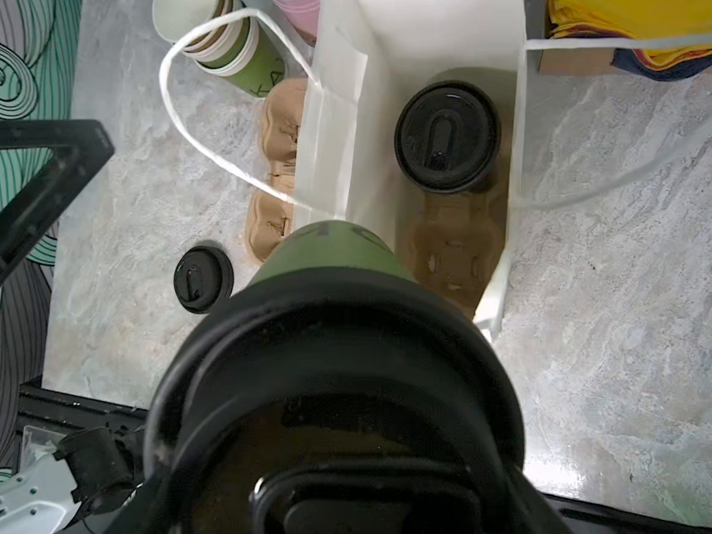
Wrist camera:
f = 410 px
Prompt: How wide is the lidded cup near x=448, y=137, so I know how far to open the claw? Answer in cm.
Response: 8.4 cm.

